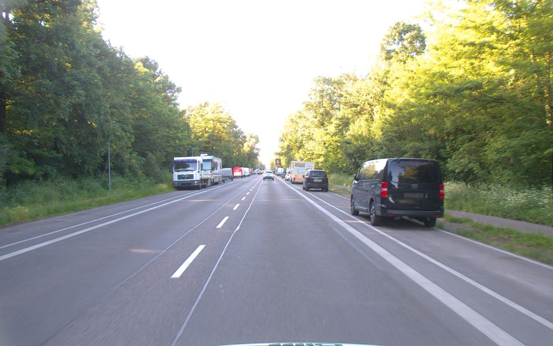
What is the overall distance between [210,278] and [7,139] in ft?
69.4

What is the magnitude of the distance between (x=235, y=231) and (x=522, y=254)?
21.3 feet

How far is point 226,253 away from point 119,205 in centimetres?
1576

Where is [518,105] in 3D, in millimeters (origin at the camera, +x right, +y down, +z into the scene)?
(10233, -2634, 20011)

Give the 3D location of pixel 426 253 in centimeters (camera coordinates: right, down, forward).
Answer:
(279, 153, 895)

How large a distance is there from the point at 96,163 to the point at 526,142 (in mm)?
34728

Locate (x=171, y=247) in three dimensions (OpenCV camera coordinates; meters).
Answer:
(-2.20, 1.48, 9.31)

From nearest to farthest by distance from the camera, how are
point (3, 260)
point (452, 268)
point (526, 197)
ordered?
point (452, 268)
point (3, 260)
point (526, 197)

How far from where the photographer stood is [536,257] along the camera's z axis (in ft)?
29.2

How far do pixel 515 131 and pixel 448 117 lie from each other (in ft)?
19.5

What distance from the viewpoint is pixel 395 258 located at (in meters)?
8.37

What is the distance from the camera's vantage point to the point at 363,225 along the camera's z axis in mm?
13407

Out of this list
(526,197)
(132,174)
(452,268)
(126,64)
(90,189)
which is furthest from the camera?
(132,174)

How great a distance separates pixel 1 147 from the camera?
22.0 meters

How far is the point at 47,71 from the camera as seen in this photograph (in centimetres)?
2771

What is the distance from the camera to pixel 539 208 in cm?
1567

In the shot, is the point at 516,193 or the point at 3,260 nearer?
the point at 3,260

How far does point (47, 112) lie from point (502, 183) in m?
22.4

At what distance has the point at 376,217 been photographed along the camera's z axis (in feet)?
44.6

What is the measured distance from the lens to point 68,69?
1039 inches

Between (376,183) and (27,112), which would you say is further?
(27,112)

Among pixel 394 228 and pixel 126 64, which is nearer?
pixel 394 228

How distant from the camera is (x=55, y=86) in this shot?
80.6 ft
